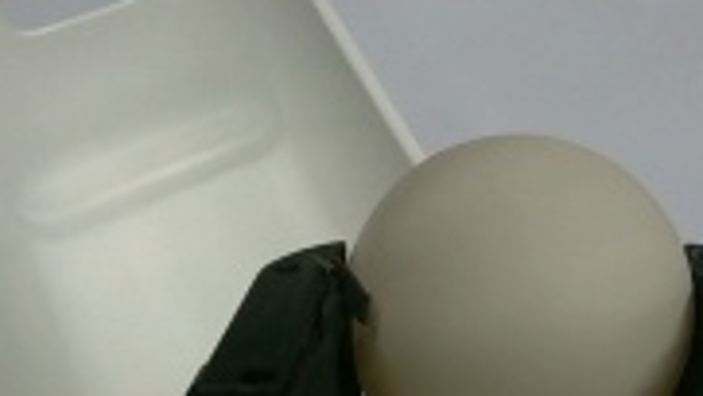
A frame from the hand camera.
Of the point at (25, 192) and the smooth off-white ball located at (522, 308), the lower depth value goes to the smooth off-white ball located at (522, 308).
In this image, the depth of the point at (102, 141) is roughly 28 cm.
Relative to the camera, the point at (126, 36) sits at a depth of 26 cm.
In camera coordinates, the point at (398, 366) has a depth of 9 cm.
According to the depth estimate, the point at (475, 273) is 9 cm from the camera.
